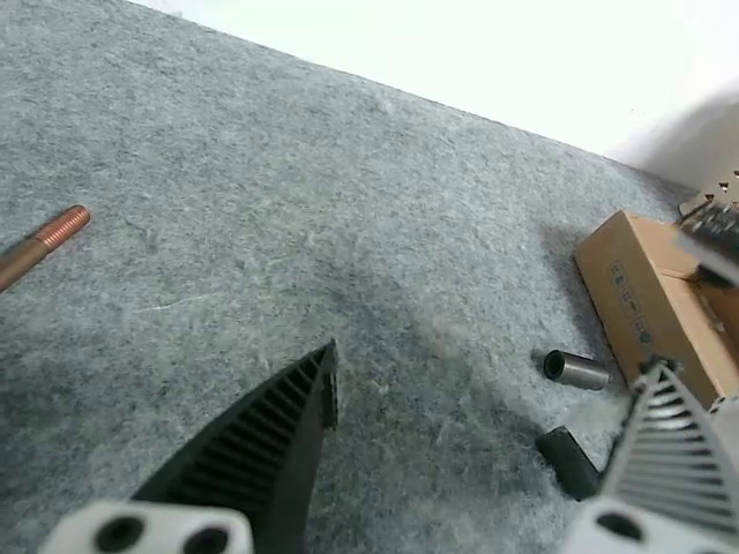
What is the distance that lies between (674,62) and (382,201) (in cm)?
32.2

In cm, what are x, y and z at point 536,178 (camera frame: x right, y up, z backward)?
(14.4, 8.5, -45.2)

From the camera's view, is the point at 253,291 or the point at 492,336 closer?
the point at 253,291

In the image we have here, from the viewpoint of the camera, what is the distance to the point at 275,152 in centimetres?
32.7

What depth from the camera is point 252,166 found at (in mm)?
311

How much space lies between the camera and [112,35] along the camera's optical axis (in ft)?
1.078

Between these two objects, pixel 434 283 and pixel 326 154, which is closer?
pixel 434 283

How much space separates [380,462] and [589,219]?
12.44 inches

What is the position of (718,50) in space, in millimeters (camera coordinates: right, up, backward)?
(309, 201, -460)

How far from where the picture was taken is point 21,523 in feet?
0.545

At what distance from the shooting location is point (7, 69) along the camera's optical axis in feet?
0.908

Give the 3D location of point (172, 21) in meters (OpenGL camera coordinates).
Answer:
(-0.137, 0.177, -0.363)

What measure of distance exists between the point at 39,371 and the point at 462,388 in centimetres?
19.2

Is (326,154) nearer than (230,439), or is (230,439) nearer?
(230,439)

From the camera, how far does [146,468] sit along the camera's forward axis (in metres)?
0.191

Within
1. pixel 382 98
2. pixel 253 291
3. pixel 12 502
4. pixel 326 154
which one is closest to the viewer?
pixel 12 502

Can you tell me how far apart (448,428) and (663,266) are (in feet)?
0.910

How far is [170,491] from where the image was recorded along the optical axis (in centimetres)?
7.7

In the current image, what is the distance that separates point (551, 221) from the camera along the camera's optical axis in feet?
1.380

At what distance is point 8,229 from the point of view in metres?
0.223

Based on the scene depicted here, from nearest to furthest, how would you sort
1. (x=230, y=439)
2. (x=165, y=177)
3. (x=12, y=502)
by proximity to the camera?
(x=230, y=439) < (x=12, y=502) < (x=165, y=177)

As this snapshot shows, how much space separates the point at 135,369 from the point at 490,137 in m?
0.356

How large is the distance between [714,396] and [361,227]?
0.711 feet
